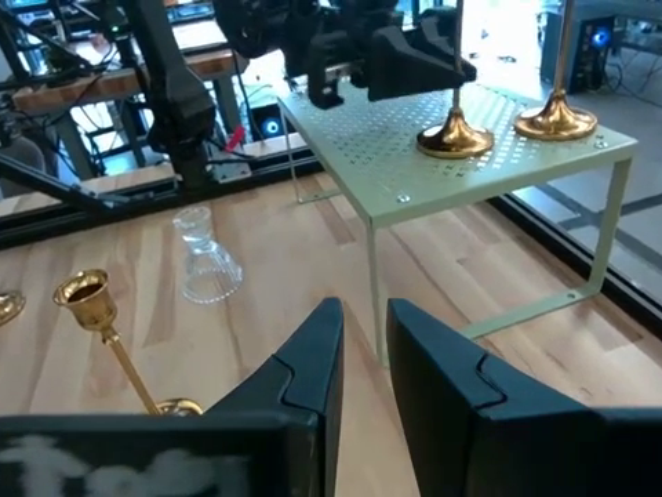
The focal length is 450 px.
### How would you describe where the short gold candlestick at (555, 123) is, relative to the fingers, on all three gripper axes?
17.6 cm to the right, 2.1 cm up, 28.6 cm forward

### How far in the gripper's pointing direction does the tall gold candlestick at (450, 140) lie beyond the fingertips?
28.4 cm

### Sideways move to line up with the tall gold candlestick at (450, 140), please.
8.9 cm to the right

